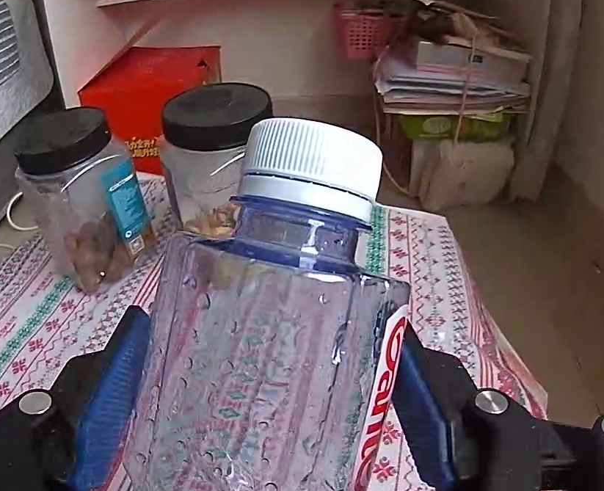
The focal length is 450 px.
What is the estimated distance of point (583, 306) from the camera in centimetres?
71.9

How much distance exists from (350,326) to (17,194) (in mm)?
1097

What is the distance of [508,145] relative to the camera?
0.879 meters

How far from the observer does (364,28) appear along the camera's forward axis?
963mm

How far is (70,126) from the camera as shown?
1.160 ft

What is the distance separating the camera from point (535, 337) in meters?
0.680

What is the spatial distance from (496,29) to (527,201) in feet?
1.294

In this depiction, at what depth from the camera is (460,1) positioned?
94.1cm

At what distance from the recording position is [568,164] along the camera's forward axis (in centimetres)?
89.6

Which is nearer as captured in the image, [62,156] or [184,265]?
[184,265]

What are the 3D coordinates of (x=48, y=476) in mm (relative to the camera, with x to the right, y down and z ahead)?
(-41, 40, 60)

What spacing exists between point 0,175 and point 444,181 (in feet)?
3.246

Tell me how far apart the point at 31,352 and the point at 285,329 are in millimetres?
367

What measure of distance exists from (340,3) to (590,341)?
38.73 inches

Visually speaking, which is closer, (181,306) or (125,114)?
(181,306)

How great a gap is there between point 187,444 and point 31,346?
1.166 ft

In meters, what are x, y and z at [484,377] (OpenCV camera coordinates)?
(0.147, 0.108, 0.332)

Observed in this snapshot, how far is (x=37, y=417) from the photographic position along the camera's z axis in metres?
0.069

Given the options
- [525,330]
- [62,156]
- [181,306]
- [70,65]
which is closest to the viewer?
[181,306]

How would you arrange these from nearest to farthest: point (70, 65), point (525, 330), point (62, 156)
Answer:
point (62, 156) → point (525, 330) → point (70, 65)

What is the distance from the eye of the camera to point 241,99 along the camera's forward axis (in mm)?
359

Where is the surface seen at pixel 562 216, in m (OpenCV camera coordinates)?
(0.597, -0.053, 0.909)

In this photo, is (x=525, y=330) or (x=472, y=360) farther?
(x=525, y=330)
